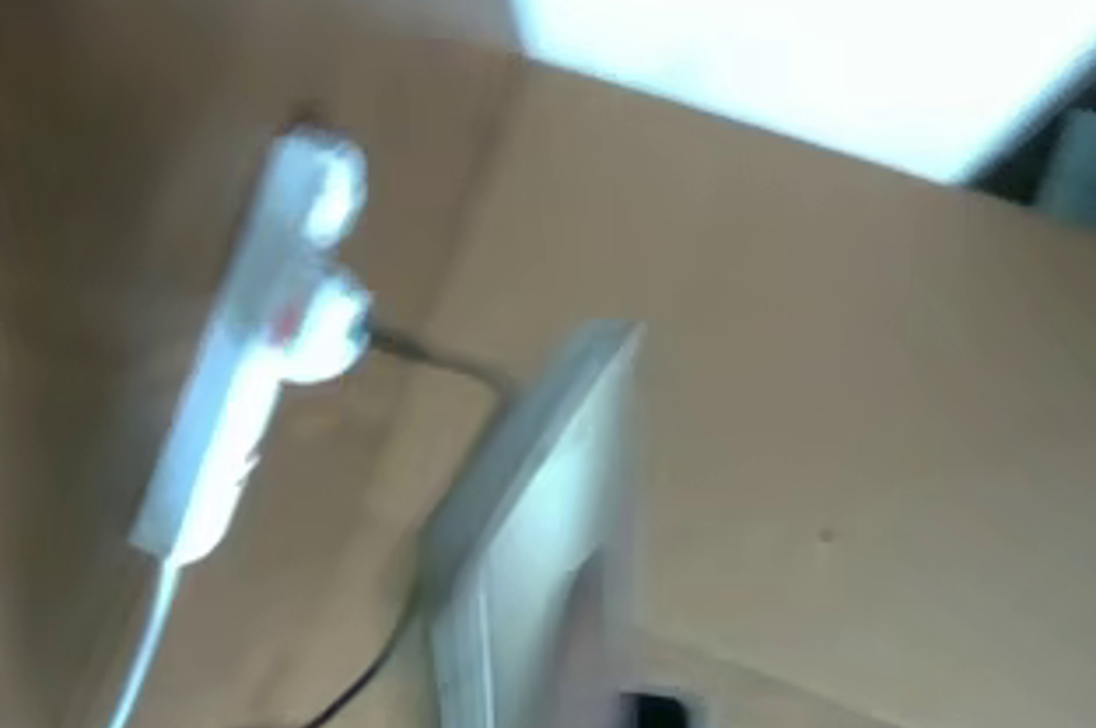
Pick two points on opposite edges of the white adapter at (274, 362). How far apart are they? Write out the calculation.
Real size ≈ 20.8 cm
Endpoints: (204, 554), (353, 150)
Size in pixels = √((353 - 204)² + (554 - 150)²) = 431 px
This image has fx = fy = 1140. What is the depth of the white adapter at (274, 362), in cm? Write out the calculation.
Depth = focal length · real size / size in pixels = 1140 · 20.8 / 431 = 55.0 cm
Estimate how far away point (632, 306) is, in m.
0.924
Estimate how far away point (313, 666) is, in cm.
95.5
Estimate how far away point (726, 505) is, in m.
0.897
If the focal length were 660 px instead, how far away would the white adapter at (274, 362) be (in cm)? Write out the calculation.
Depth = focal length · real size / size in pixels = 660 · 20.8 / 431 = 31.9 cm
